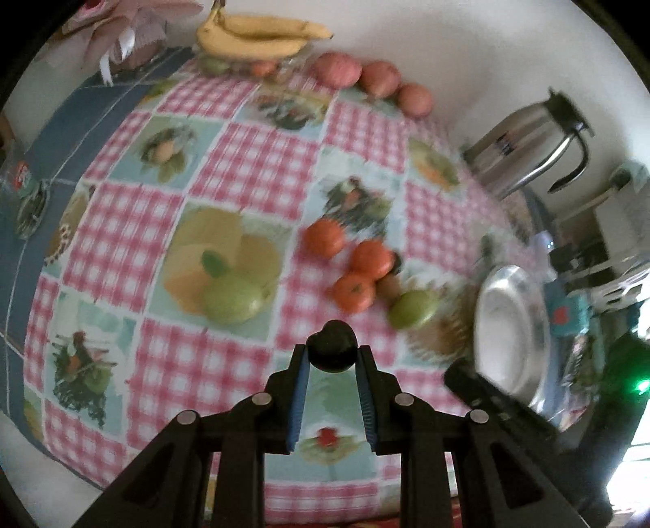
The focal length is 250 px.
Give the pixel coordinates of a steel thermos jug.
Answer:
[524, 146]

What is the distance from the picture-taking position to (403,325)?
23.4 centimetres

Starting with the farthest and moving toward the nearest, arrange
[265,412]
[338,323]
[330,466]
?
[330,466] → [338,323] → [265,412]

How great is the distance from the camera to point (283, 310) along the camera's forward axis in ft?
0.72

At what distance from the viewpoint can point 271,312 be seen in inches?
8.51

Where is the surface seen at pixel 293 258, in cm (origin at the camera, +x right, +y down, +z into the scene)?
(-3.4, -2.7, 23.6)

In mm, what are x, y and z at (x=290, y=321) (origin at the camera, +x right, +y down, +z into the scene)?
(-35, 32, 220)

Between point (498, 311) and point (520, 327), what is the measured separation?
0.255ft

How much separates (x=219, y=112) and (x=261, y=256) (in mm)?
217

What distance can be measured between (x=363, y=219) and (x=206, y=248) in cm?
16.9

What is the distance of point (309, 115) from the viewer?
29.0 cm

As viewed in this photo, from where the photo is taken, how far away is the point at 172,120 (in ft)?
0.73

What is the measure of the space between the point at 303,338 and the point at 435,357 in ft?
0.51

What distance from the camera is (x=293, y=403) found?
0.256ft

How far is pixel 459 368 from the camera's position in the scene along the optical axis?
0.539 ft

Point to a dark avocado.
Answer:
[332, 345]

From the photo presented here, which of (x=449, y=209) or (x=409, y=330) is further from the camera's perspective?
(x=449, y=209)

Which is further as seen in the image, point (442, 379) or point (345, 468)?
point (442, 379)

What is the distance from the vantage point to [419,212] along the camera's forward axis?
307 mm
